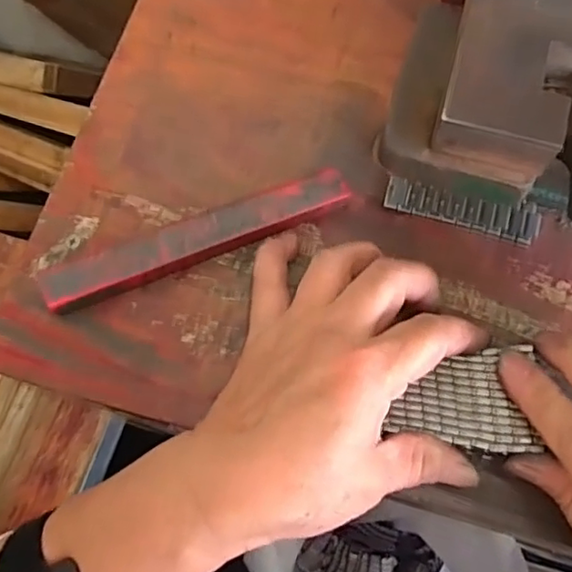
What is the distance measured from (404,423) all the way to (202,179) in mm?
157

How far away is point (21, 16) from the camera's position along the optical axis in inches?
37.62

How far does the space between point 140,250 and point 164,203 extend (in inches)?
1.33

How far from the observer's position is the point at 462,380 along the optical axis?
0.26m

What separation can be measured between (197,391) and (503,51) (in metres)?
0.19

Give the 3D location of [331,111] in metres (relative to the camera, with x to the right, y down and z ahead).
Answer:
(0.024, -0.092, 0.322)

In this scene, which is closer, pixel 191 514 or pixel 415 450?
pixel 191 514

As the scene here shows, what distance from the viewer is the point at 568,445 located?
229 millimetres

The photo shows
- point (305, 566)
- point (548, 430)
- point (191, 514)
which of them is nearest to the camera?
point (191, 514)

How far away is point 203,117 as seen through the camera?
0.33 metres

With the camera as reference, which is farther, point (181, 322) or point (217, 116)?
point (217, 116)

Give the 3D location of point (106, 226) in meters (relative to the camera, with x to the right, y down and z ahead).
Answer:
(-0.090, -0.030, 0.306)

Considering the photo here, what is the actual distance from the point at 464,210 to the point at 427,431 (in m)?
0.11

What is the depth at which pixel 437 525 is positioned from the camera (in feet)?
2.15

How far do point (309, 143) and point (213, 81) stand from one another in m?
0.06

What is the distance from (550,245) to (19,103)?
45.3 cm

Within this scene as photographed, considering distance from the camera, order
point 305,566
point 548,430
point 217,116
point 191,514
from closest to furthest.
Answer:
point 191,514 < point 548,430 < point 217,116 < point 305,566

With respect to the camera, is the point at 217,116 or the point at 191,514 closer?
the point at 191,514

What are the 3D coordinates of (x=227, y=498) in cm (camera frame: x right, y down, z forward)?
(-2.0, 7.2, 20.8)

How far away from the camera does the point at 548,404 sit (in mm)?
238

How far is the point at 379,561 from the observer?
88.2 centimetres

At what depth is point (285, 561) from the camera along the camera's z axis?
569 mm

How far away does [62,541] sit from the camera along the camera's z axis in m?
0.23
